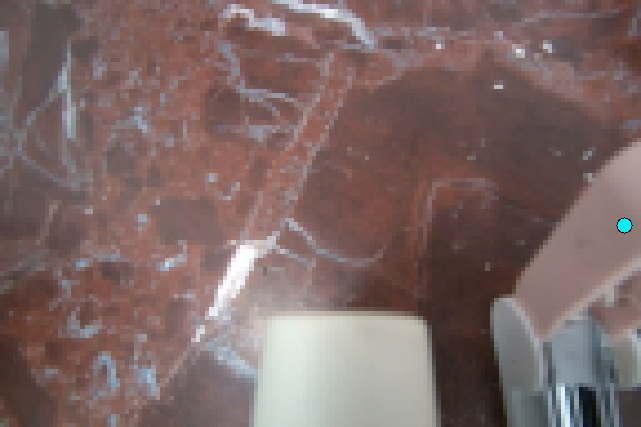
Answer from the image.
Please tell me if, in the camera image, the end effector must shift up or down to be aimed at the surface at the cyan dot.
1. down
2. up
2

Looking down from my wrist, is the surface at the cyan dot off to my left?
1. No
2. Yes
1

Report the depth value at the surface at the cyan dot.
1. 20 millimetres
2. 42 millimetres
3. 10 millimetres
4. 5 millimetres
2

